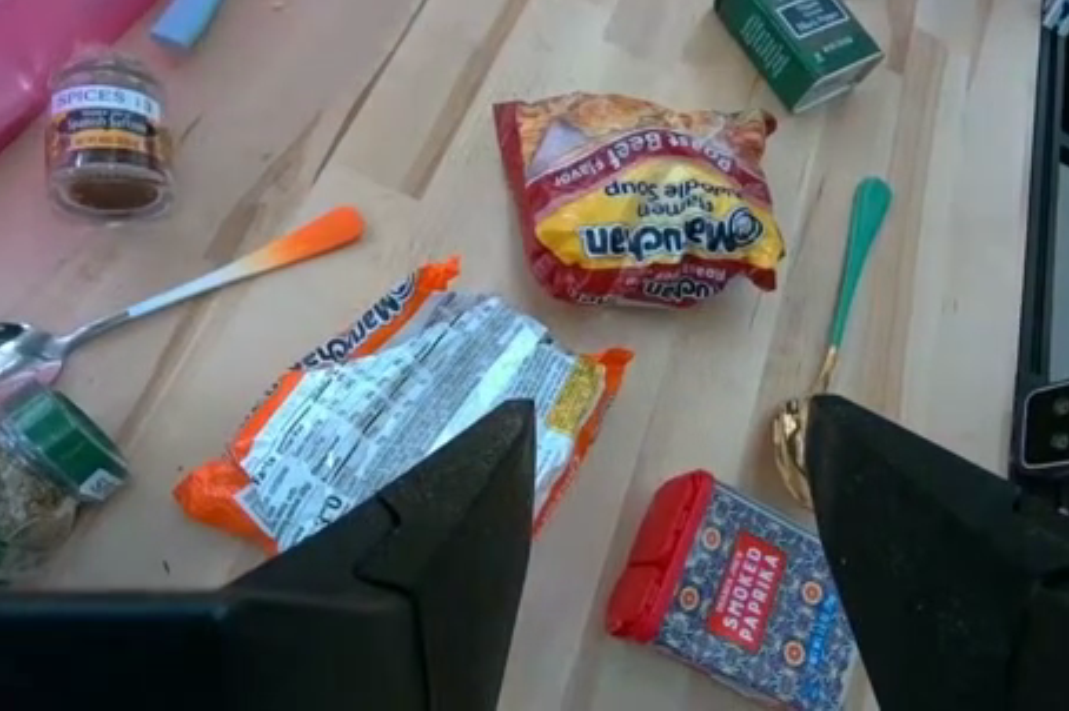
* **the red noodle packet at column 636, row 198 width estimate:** 11.6 centimeters
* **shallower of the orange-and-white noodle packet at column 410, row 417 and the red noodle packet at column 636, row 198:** the orange-and-white noodle packet
